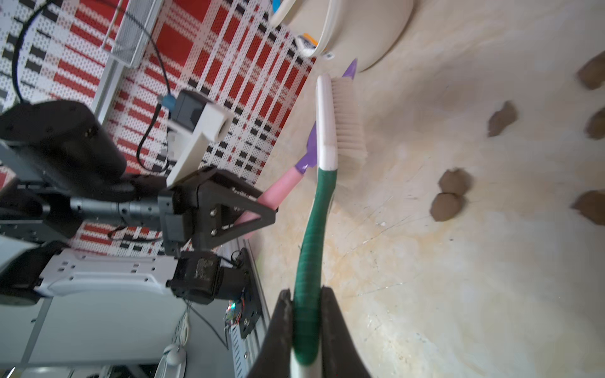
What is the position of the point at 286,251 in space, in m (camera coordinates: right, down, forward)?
(-0.035, 0.120, 0.413)

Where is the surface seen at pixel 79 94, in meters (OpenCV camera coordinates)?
(-0.528, -0.199, 0.495)

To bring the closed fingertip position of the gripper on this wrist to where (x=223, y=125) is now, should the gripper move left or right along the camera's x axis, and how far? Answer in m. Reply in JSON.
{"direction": "left", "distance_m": 0.084}

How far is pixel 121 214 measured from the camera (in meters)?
0.22

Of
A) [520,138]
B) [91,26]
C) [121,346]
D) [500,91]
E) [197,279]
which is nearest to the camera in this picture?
[520,138]

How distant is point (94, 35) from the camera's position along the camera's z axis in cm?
47.4

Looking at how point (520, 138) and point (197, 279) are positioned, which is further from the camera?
point (197, 279)

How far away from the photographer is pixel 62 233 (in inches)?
8.60

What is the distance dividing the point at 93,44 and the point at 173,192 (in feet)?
1.80

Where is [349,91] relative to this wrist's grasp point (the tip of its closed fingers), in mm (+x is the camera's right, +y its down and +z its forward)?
(33, -117, 64)

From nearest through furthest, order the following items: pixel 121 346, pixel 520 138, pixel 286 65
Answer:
pixel 520 138, pixel 286 65, pixel 121 346

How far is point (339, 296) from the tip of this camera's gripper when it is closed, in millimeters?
206

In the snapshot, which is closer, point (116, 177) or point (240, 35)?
point (116, 177)

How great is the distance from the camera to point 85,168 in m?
0.19

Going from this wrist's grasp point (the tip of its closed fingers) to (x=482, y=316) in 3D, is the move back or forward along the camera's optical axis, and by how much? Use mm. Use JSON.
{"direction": "forward", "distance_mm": 68}

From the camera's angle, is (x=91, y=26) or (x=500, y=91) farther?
(x=91, y=26)

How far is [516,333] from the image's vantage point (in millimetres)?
147

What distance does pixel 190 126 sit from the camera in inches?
8.10

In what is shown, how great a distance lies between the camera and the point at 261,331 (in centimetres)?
38.2

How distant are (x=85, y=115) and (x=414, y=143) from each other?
337mm

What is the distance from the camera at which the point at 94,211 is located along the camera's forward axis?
0.22m

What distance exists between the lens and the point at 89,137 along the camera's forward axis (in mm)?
179

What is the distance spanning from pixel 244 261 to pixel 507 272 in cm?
48.1

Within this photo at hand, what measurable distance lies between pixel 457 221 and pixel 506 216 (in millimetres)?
35

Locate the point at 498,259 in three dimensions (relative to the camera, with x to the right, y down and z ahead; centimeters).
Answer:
(15.3, 5.4, 16.7)

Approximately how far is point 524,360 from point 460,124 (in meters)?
0.19

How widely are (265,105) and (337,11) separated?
420 mm
